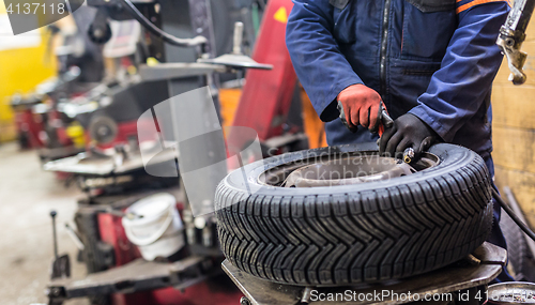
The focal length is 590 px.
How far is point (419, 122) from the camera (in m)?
1.410
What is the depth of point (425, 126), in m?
1.416
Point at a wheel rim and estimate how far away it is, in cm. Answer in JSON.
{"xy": [344, 170], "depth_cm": 146.8}
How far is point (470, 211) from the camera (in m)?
1.198
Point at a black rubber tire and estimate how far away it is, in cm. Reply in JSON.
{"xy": [354, 222], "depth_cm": 113.6}
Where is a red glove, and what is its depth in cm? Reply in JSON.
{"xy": [361, 107], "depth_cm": 144.2}
